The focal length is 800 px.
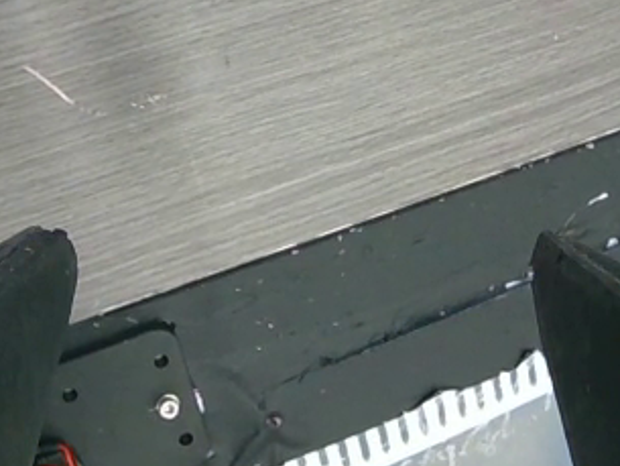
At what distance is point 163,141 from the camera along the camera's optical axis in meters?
0.339

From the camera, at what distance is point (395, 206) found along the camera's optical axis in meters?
0.384

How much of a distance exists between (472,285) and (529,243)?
3.8 cm

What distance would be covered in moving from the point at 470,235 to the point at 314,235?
0.083 m

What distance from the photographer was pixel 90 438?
36.2 cm

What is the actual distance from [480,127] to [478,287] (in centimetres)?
8.2

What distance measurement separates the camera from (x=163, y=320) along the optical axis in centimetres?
36.1

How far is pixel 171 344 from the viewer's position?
363 millimetres

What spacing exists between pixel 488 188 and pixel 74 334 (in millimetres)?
207

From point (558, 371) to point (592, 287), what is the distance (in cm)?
2.3

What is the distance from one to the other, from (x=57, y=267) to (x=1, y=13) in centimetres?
20.2

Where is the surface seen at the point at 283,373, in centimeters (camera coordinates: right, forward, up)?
(-1.2, 38.6, -6.5)

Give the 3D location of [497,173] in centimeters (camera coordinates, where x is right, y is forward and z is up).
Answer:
(9.4, 39.8, 3.0)

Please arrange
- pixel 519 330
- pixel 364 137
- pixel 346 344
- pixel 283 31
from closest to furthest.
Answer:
pixel 283 31 → pixel 364 137 → pixel 346 344 → pixel 519 330

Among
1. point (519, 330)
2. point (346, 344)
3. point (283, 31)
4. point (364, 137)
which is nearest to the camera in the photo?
point (283, 31)

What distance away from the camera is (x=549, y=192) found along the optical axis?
0.410 m

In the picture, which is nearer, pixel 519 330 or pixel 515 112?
pixel 515 112

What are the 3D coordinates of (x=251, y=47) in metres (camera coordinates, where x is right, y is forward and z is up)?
(-0.025, 0.340, 0.080)

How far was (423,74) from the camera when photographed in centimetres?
37.0

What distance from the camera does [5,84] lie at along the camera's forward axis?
1.026 feet

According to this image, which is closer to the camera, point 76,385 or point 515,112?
point 76,385

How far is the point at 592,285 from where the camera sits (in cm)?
12.0

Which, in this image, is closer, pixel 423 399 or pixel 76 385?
pixel 76 385
